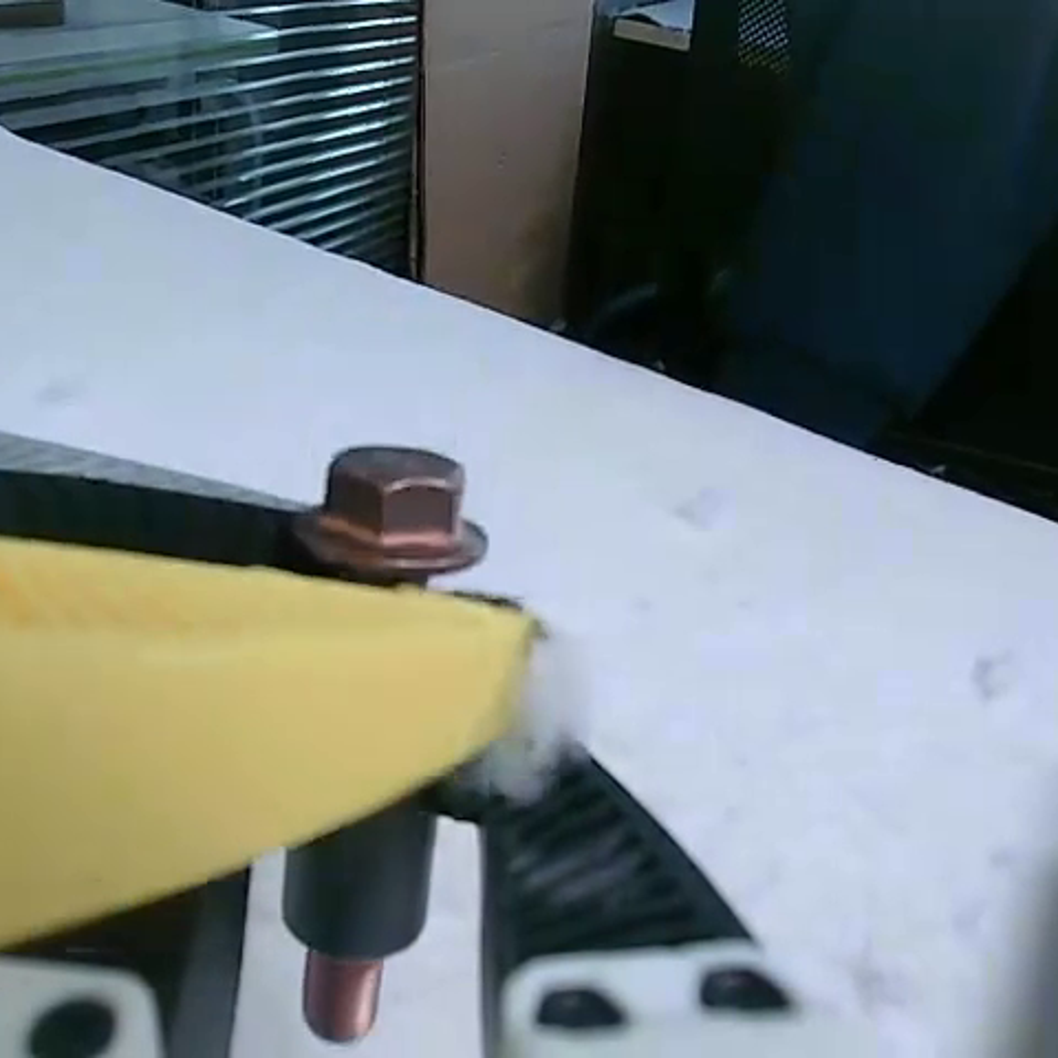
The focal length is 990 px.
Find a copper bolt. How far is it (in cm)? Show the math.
Position in the image: (391, 523)
Edges: (391, 448), (391, 578)
Span in pixels = 578 − 448 = 130 px
True span ≈ 1.4 cm
Distance from the camera = focal length × true span / span in pixels = 990 × 1.4 / 130 = 10.7 cm
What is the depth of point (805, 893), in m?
0.237
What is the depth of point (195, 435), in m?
0.370
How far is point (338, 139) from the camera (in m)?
0.971
